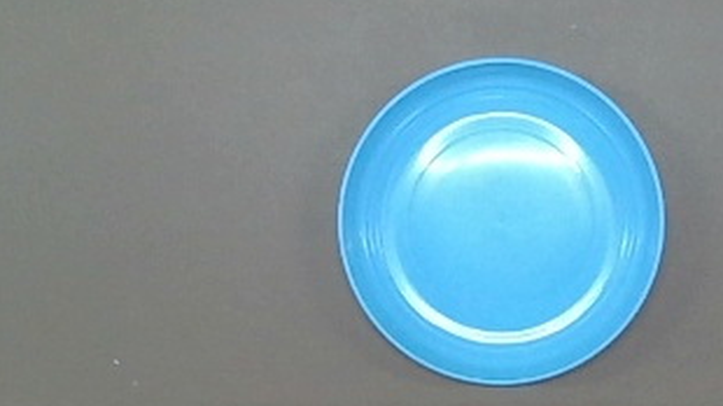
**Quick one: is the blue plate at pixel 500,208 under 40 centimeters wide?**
Yep.

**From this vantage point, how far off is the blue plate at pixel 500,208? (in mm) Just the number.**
562

